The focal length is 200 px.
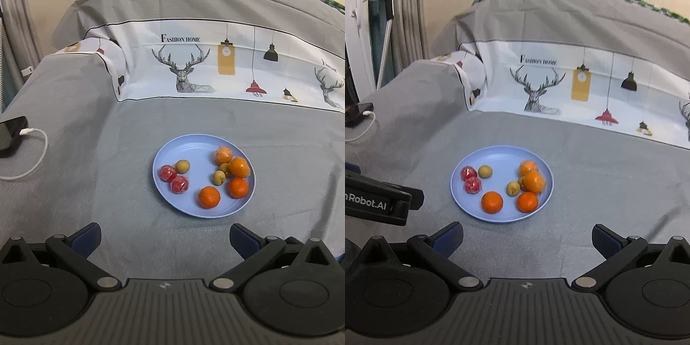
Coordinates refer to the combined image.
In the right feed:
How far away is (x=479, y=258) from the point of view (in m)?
0.29

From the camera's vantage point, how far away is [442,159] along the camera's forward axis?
1.507 feet

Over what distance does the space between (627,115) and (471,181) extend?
0.56 meters

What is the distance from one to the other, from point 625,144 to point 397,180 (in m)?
0.60

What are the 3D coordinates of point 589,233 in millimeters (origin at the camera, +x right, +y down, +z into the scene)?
(127, 107, 324)

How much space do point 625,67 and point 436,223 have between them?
2.320 ft

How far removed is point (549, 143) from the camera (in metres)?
0.51

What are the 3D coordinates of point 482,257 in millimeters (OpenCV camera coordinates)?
(-58, 135, 295)

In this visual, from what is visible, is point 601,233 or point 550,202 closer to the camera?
point 601,233

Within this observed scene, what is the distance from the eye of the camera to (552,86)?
0.65 metres

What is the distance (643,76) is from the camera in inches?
20.56

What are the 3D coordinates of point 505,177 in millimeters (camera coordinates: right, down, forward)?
(-25, 10, 417)

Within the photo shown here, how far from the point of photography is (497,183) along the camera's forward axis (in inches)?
15.90

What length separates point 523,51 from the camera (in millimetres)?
616

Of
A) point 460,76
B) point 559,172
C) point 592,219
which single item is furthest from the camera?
point 460,76

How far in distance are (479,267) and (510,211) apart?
4.55 inches

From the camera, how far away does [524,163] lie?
0.40 metres

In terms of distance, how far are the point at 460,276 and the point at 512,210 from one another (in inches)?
11.80

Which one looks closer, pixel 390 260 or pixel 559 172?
pixel 390 260

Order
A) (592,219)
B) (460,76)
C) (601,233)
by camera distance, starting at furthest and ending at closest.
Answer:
(460,76) > (592,219) > (601,233)

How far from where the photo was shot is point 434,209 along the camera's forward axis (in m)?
0.36

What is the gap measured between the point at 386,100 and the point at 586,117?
1.940 ft

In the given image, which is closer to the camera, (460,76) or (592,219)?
(592,219)
